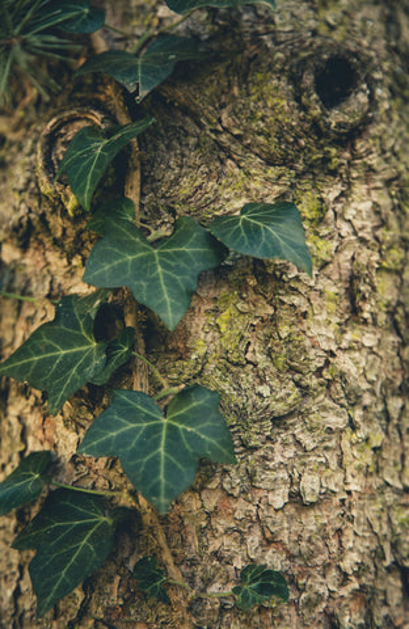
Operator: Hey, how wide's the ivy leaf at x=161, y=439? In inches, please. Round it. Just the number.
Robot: 2
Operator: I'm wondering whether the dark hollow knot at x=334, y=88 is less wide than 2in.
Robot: Yes
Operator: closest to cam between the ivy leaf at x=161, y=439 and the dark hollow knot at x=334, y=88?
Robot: ivy leaf
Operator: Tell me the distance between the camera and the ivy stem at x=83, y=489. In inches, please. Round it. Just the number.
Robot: 10
